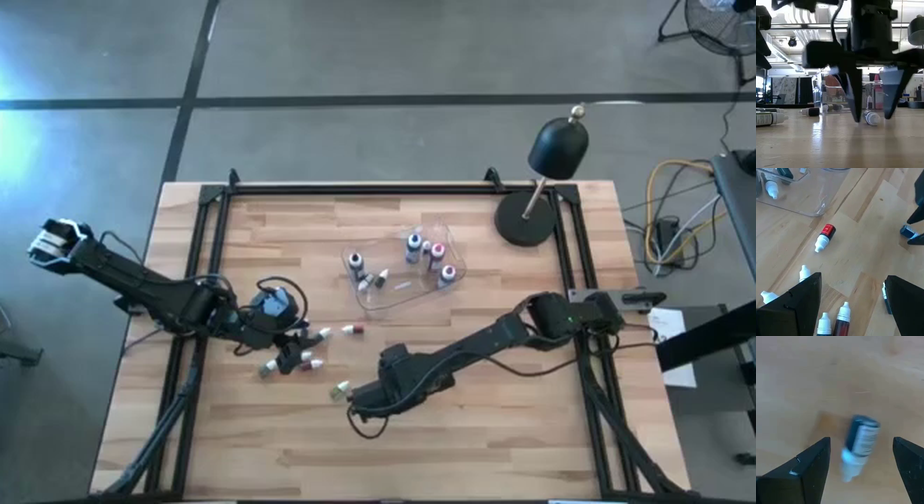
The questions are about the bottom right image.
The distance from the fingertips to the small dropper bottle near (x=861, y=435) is 1.5 cm.
